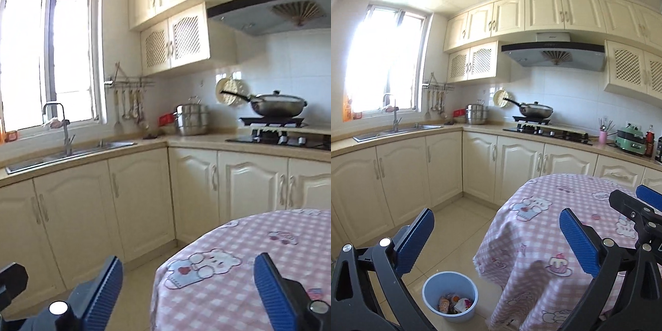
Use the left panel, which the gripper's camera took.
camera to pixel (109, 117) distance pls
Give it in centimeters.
194.1 cm
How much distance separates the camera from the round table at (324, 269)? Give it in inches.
12.1 in
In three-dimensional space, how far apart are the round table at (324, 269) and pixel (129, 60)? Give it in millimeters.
2076 mm
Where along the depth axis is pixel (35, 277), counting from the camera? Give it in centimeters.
107.6 cm
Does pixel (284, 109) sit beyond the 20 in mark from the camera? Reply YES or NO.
YES
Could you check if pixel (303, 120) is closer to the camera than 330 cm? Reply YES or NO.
YES
